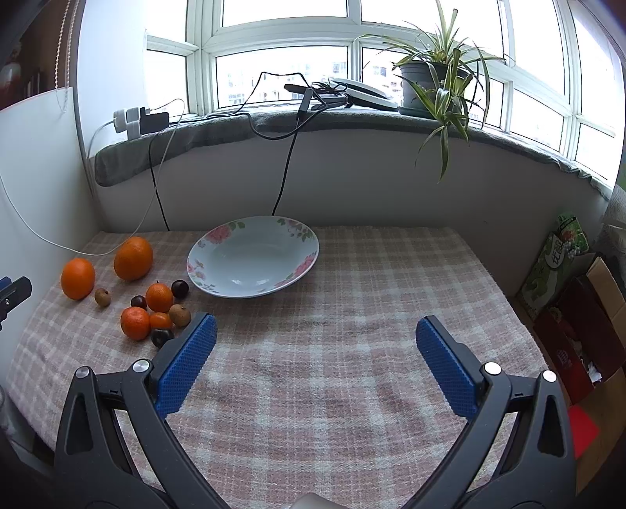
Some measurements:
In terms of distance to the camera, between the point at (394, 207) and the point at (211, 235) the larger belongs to the point at (394, 207).
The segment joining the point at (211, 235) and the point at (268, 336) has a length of 0.20 m.
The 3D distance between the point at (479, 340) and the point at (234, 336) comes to 0.29 m.
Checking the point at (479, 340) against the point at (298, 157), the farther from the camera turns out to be the point at (298, 157).
